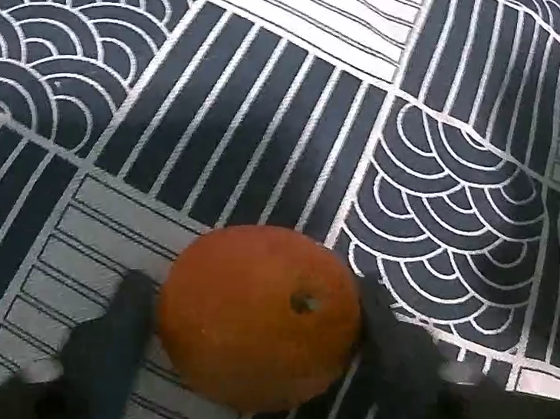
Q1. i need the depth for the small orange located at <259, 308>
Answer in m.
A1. 0.090 meters

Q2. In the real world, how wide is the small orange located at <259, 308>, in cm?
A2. 4.4 centimeters

